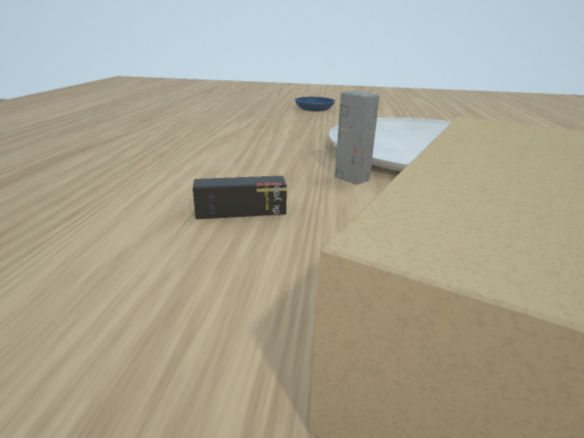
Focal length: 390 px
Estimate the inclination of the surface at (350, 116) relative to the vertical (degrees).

0

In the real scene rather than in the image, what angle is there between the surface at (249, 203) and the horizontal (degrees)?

90

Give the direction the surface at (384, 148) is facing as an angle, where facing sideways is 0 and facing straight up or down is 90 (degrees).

90

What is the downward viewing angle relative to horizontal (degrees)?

26

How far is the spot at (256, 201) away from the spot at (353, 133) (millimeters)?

98

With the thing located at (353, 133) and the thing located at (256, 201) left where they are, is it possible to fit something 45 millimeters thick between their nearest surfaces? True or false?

true

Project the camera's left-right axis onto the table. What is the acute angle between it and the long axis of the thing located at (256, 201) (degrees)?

10

